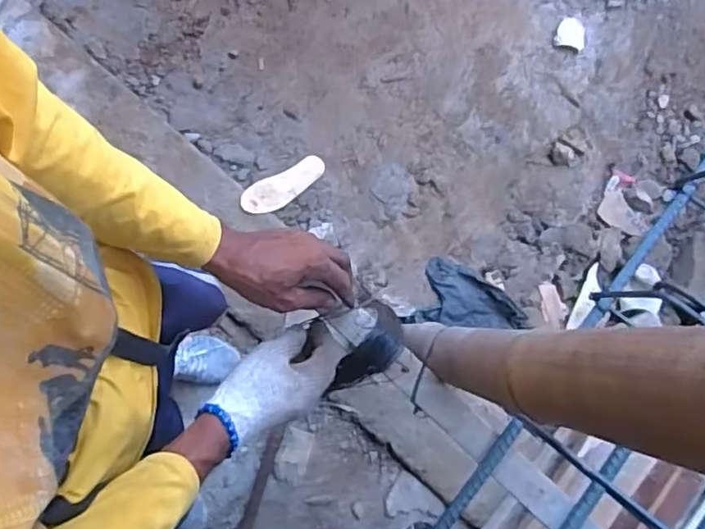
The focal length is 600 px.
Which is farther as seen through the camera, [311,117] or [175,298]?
[311,117]

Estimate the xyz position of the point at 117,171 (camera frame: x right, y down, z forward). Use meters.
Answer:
(-0.196, -0.077, 0.471)

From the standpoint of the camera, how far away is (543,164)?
1817mm

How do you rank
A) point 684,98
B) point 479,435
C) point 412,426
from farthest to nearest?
point 684,98, point 412,426, point 479,435

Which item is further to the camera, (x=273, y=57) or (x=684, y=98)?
(x=684, y=98)

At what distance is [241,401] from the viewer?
22.01 inches

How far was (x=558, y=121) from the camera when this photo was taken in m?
1.814

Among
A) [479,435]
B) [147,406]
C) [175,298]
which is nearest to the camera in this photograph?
[147,406]

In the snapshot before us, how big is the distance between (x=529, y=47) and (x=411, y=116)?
0.447 metres

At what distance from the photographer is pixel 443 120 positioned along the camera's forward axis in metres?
1.749

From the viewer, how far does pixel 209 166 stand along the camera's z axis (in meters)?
1.603

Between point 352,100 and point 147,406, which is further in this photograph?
point 352,100

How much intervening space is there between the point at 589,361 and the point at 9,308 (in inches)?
12.49

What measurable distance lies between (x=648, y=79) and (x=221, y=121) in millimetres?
1304

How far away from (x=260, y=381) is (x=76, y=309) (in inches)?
9.28

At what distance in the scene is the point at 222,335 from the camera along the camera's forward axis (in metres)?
1.520

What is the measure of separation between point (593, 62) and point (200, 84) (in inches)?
47.27

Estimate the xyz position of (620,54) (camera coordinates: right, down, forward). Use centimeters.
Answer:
(82.0, -65.7, 188.9)

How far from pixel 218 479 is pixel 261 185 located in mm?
753

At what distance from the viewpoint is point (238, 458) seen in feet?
5.022

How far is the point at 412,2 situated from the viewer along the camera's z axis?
5.912ft

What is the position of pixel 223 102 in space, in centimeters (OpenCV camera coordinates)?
(-37.9, -47.2, 166.3)

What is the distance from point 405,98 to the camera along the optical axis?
1.749 m
